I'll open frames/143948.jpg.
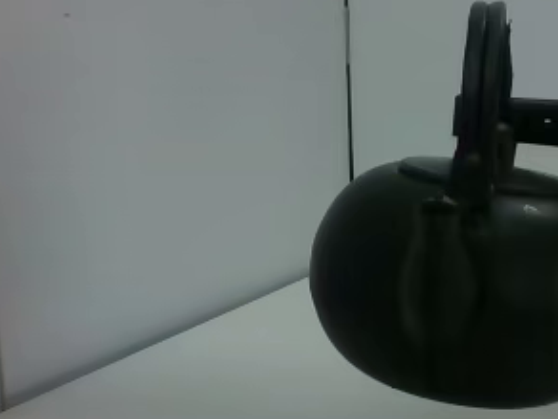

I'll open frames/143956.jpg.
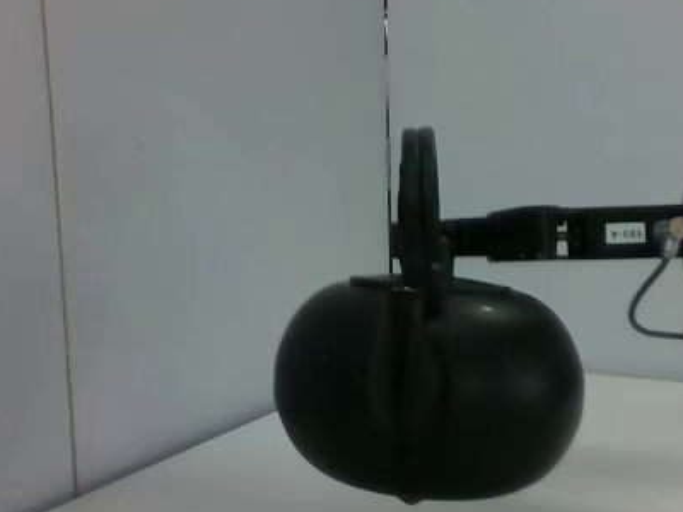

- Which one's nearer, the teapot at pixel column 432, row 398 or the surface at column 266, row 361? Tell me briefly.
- The teapot at pixel column 432, row 398 is in front.
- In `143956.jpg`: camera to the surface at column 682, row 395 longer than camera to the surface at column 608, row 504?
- Yep
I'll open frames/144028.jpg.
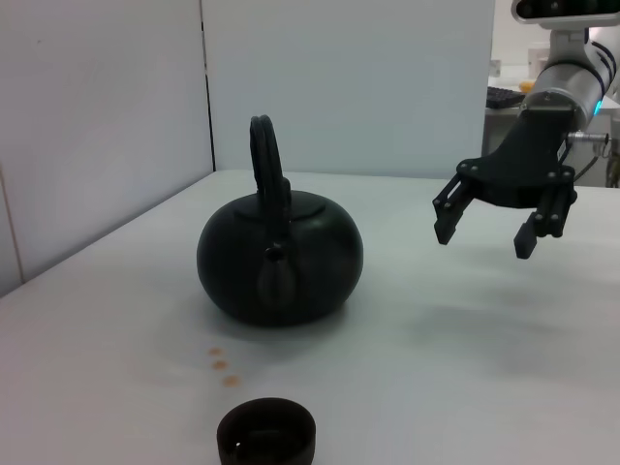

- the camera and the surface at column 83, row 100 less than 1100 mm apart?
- Yep
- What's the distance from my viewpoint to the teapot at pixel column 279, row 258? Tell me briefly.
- The depth is 397 mm.
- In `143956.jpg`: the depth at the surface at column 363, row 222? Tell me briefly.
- I'd say 923 mm.
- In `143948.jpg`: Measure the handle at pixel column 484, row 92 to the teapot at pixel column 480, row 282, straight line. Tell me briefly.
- The distance is about 62 mm.
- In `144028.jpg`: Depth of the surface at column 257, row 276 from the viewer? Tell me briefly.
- Approximately 416 mm.
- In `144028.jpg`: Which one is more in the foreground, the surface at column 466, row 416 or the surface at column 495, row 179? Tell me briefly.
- Going with the surface at column 466, row 416.
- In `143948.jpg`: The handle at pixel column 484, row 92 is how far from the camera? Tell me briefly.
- 386 mm.
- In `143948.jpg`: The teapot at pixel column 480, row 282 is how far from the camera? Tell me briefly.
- 386 mm.
